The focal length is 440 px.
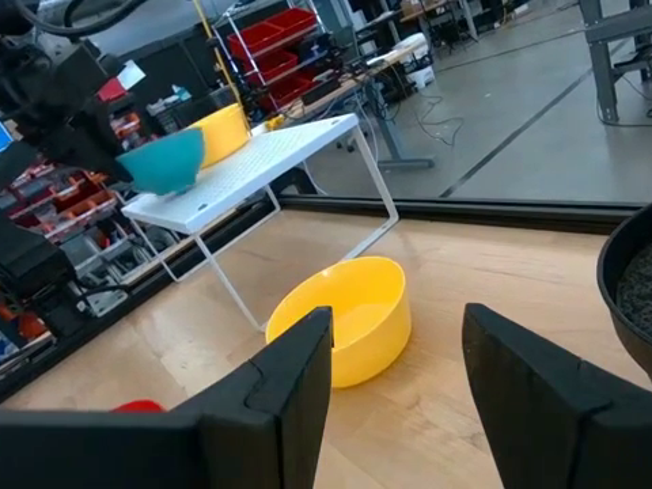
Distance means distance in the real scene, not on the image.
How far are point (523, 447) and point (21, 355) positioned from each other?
81.0cm

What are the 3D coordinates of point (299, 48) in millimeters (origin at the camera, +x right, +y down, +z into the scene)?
(-213, -1624, 3657)

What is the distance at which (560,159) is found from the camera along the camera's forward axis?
235.1 cm

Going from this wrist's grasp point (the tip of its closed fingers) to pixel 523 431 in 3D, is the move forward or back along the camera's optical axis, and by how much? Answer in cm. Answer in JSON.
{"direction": "back", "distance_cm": 3.6}

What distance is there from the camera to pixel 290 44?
143.19 inches

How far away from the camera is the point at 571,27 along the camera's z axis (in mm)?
4391

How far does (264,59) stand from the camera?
359.3 cm

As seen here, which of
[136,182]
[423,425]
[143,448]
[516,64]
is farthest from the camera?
[516,64]

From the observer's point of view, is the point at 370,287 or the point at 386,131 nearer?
the point at 370,287

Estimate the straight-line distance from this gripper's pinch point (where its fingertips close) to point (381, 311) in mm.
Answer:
268

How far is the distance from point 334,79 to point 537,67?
222.9 cm

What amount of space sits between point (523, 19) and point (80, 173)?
502.2cm

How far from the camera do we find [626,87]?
274.3cm

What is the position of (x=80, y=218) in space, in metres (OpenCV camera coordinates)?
(-1.190, -0.129, 2.203)

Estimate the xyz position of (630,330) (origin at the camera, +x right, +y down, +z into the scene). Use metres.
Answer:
(0.101, 0.029, 0.139)

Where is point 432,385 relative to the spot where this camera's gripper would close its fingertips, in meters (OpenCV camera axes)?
(0.054, 0.073, 0.176)

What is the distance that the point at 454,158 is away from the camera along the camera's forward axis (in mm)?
3088

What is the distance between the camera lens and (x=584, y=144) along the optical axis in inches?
93.45

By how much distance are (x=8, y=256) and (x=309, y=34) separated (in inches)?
139.21

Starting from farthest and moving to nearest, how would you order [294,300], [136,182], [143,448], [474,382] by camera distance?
[136,182] > [294,300] > [474,382] > [143,448]

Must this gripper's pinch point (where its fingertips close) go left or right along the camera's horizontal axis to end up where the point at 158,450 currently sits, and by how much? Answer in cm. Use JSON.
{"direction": "left", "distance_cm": 3.0}

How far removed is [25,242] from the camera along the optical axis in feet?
1.98

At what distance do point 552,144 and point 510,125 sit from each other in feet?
2.06

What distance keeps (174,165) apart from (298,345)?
0.44 m

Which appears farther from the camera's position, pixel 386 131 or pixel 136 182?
pixel 386 131

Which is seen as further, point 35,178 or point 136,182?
point 35,178

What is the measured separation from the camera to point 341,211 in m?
0.64
